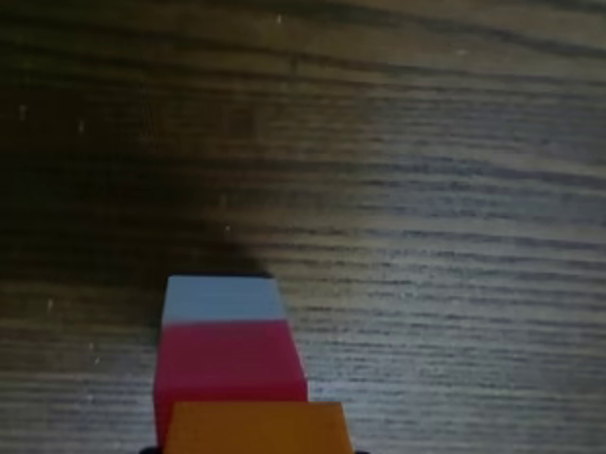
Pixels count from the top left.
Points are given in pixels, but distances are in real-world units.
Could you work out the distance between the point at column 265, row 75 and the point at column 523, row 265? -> About 80 millimeters, straight-line.
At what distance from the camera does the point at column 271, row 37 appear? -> It's about 141 millimeters away.
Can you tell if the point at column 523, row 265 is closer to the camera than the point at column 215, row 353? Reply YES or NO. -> NO.
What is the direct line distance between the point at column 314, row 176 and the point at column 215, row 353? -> Straight line: 54 millimeters.
